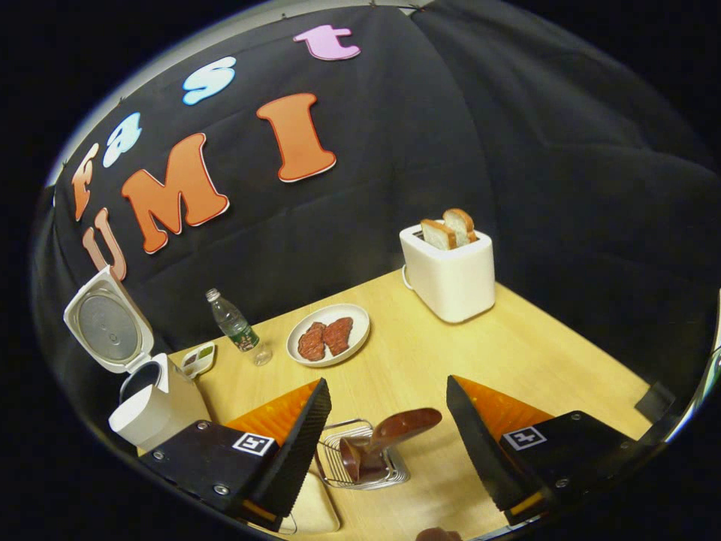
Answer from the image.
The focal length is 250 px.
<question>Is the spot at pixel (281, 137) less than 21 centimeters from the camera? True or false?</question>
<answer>False</answer>
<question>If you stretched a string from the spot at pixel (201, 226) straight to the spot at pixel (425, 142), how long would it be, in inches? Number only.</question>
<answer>27.7</answer>
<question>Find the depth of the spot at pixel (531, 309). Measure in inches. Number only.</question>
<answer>13.6</answer>
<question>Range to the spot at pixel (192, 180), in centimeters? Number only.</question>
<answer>51.4</answer>
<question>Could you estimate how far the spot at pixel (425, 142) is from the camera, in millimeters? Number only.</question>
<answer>597</answer>
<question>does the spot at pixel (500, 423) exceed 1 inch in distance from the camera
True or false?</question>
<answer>True</answer>
